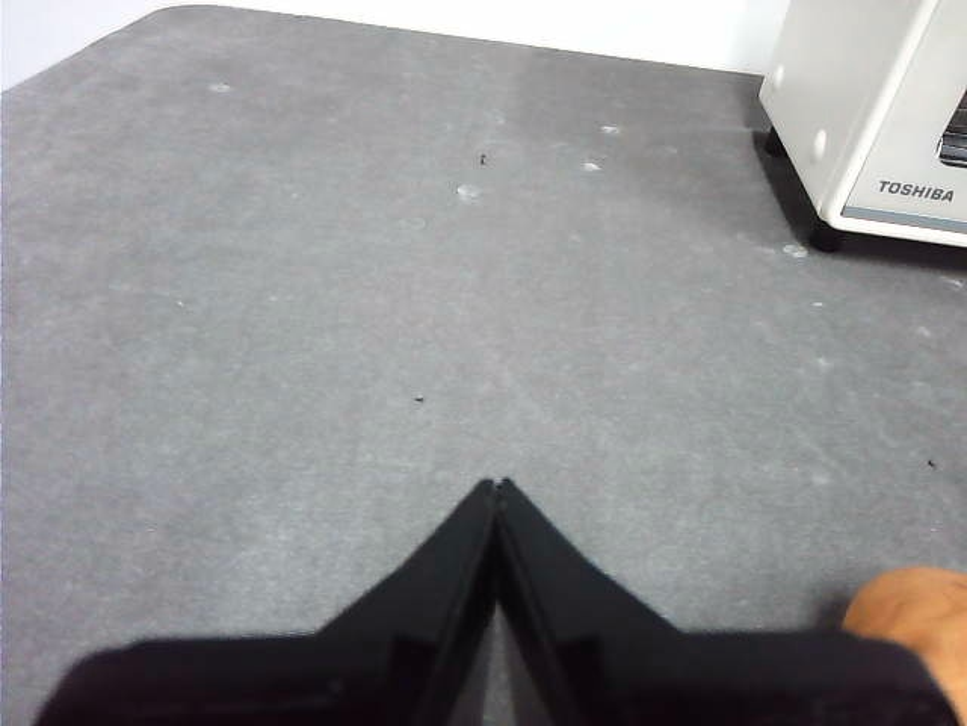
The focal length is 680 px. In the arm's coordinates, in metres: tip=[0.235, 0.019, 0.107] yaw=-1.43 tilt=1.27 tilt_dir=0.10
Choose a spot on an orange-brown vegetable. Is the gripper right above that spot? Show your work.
Orange-brown vegetable: pixel (914, 613)
Where the gripper would land: below the image
Error right in the image ≈ 0.115 m
Error up in the image ≈ 0.023 m
Image right, in the arm's axes = (cos(yaw), sin(yaw)) = (cos(-1.43), sin(-1.43)) = (0.140, -0.990)
Image up, in the arm's axes = (-sin(yaw), cos(yaw)) = (0.990, 0.140)
Move = error right × image right + error up × image up = 0.115 × (0.140, -0.990) + 0.023 × (0.990, 0.140) = (0.039, -0.111) m
Goal = tip + move = (0.235, 0.019) + (0.039, -0.111) = (0.274, -0.092) m
Length of the move = √(0.039² + (-0.111)²) = 0.118 m
Lined up (within 0.02 m)? 0.118 ≥ 0.02, so no
